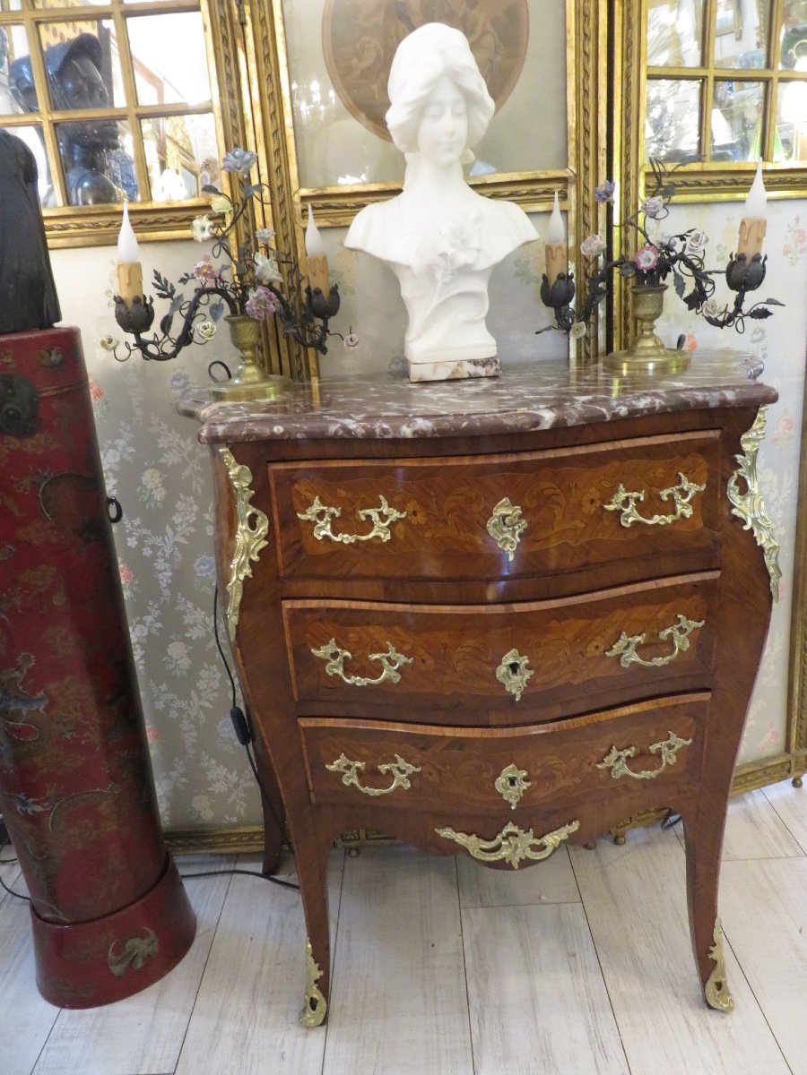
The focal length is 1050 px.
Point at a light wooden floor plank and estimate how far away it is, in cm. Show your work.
Location: (517, 883)
Edge pixels: (459, 886), (575, 881)
Apparent size = √((575 - 459)² + (886 - 881)²) = 116 px
True size ≈ 20.1 cm
Distance from the camera = focal length × true size / apparent size = 1050 × 20.1 / 116 = 181.9 cm
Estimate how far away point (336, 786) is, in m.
1.46
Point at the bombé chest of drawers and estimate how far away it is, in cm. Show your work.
Location: (498, 611)
Edge pixels: (229, 611), (767, 616)
Apparent size = √((767 - 229)² + (616 - 611)²) = 538 px
True size ≈ 70.3 cm
Distance from the camera = focal length × true size / apparent size = 1050 × 70.3 / 538 = 137.2 cm
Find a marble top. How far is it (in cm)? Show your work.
Location: (474, 402)
Edge pixels: (186, 415), (767, 385)
Apparent size = √((767 - 186)² + (415 - 385)²) = 582 px
True size ≈ 72.8 cm
Distance from the camera = focal length × true size / apparent size = 1050 × 72.8 / 582 = 131.3 cm
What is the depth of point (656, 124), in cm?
167.6
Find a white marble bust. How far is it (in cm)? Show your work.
Location: (441, 206)
Edge pixels: (431, 22), (451, 377)
Apparent size = √((451 - 431)² + (377 - 22)²) = 356 px
True size ≈ 52.0 cm
Distance from the camera = focal length × true size / apparent size = 1050 × 52.0 / 356 = 153.4 cm
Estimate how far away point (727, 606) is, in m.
1.40
